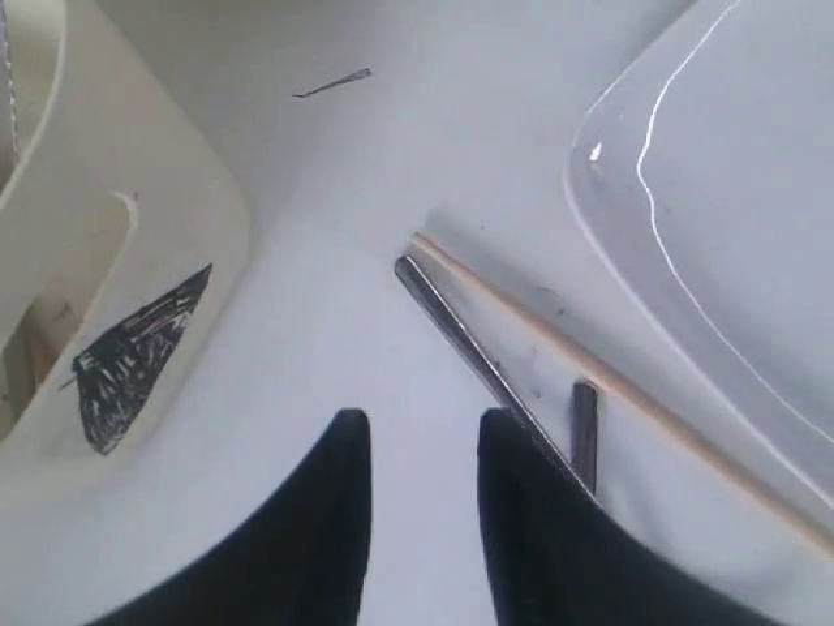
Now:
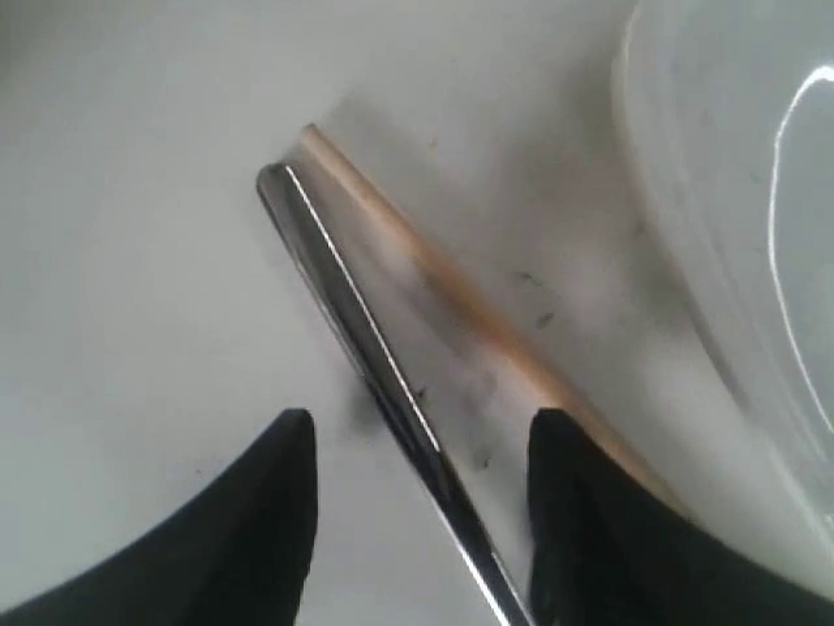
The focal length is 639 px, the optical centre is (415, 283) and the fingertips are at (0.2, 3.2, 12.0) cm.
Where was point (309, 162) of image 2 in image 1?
[419, 252]
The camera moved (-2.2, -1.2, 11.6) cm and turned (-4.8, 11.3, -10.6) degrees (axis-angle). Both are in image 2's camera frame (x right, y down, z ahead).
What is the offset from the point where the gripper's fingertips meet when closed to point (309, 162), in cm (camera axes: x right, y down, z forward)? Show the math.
Same point in image 1: (419, 252)
Lens distortion: small
Without the rotation = (419, 252) rotated by (4.8, -11.3, 10.6) degrees = (303, 187)
Parallax in y = 187 - 162 = 25 px
Pixels from centre = 187 - 283 = -96 px
Depth = (focal length * move down - pixels from centre * move ahead) / parallax = (639 * (-1.2) - (-96) * 11.6) / 25 = (-766.8 - (-1113.6)) / 25 = 346.8 / 25 = 13.9 cm
Right of the camera = (x - centre x) * depth / focal length = (309 - 415) * 13.9 / 639 = -2.3 cm
Down from the camera = (y - centre y) * depth / focal length = (162 - 283) * 13.9 / 639 = -2.6 cm
From the fingertips = (right, down, depth) - fingertips = (-2.3, -2.6, 13.9) - (0.2, 3.2, 12.0) = (-2.5, -5.8, 1.9) cm
Would closing now pinch that exact spot? no
